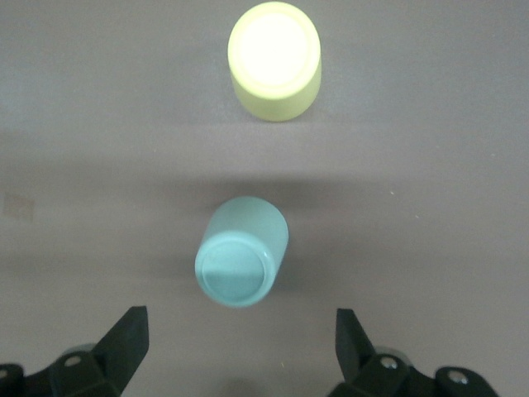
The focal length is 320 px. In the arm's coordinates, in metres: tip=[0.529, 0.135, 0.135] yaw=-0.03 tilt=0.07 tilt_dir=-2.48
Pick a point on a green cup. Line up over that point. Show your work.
Green cup: pixel (241, 262)
Spot straight below the gripper: (254, 273)
Offset right in the image ≈ -0.009 m
Offset up in the image ≈ 0.008 m
Image right, in the arm's axes = (cos(yaw), sin(yaw)) = (cos(-0.03), sin(-0.03)) = (1.000, -0.030)
Image up, in the arm's axes = (-sin(yaw), cos(yaw)) = (0.030, 1.000)
Move = offset right × image right + offset up × image up = -0.009 × (1.000, -0.030) + 0.008 × (0.030, 1.000) = (-0.009, 0.008) m
Goal = tip + move = (0.529, 0.135) + (-0.009, 0.008) = (0.520, 0.143) m
Distance to move = √((-0.009)² + 0.008²) = 0.012 m
Already lined up (within 0.02 m)? 0.012 < 0.02, so yes
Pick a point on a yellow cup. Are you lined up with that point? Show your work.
Yellow cup: pixel (275, 59)
Spot straight below the gripper: (254, 273)
Offset right in the image ≈ 0.016 m
Offset up in the image ≈ 0.138 m
Image right, in the arm's axes = (cos(yaw), sin(yaw)) = (cos(-0.03), sin(-0.03)) = (1.000, -0.030)
Image up, in the arm's axes = (-sin(yaw), cos(yaw)) = (0.030, 1.000)
Move = offset right × image right + offset up × image up = 0.016 × (1.000, -0.030) + 0.138 × (0.030, 1.000) = (0.020, 0.138) m
Goal = tip + move = (0.529, 0.135) + (0.020, 0.138) = (0.549, 0.273) m
Distance to move = √(0.020² + 0.138²) = 0.139 m
Lined up (within 0.02 m)? 0.139 ≥ 0.02, so no
